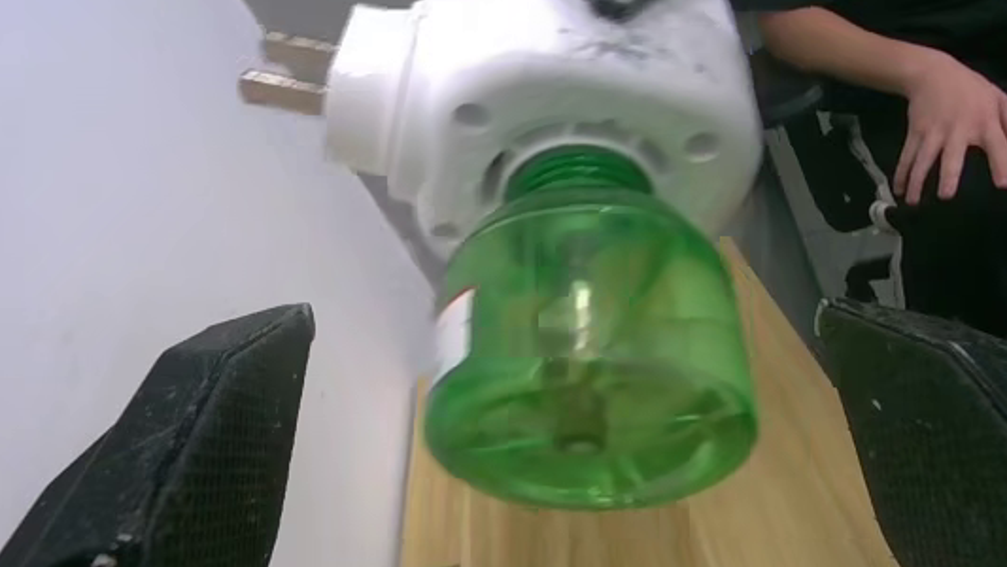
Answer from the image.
Prompt: I'm curious how wide the green bottle is. Use cm. Round it.
Response: Roughly 4 centimetres.

Prompt: the depth at the green bottle, in cm? Round it.
Response: 9 centimetres.

